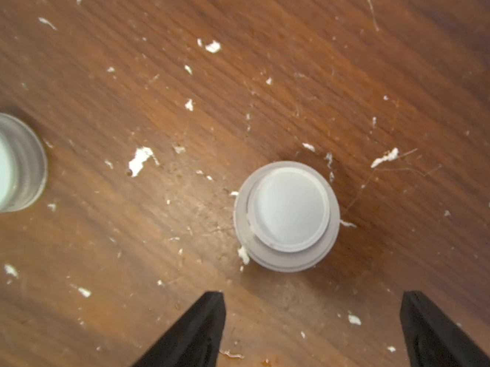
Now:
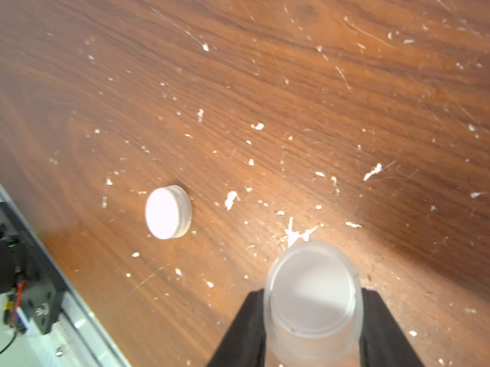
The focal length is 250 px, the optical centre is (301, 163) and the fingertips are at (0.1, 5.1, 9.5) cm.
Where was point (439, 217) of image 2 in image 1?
[451, 224]
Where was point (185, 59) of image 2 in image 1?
out of view
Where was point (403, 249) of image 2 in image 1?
[402, 257]
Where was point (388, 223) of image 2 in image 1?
[391, 225]
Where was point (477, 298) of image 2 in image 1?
[466, 311]
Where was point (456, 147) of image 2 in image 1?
[489, 147]
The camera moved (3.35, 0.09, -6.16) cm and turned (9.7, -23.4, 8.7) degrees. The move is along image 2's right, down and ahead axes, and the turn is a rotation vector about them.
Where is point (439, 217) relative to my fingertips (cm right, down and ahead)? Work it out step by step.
Same point in image 1: (451, 224)
Lens distortion: small
Without the rotation = (451, 224) rotated by (-9.7, 23.4, -8.7) degrees = (690, 267)
Disparity in x = 690 - 439 = 251 px
Pixels from centre = 690 - 301 = 389 px
Depth = (focal length * move right - pixels from centre * move ahead) / disparity = (250 * 3.35 - 389 * (-6.16)) / 251 = (837.5 - (-2396.24)) / 251 = 3233.74 / 251 = 12.9 cm
Right of the camera: about 7.1 cm
Down from the camera: about 2.6 cm
Offset = (right, down, depth) - fingertips = (7.1, 2.6, 12.9) - (0.1, 5.1, 9.5) = (7.0, -2.5, 3.4) cm
Would closing now pinch that exact spot? no
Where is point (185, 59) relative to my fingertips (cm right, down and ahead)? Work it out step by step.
Same point in image 1: out of view, so can't triangulate
Depth by eye: about 20.8 cm
Right of the camera: about -9.7 cm
Down from the camera: about -8.2 cm
Offset = (right, down, depth) - fingertips = (-9.7, -8.2, 20.8) - (0.1, 5.1, 9.5) = (-9.8, -13.3, 11.3) cm
Would closing now pinch that exact spot? no
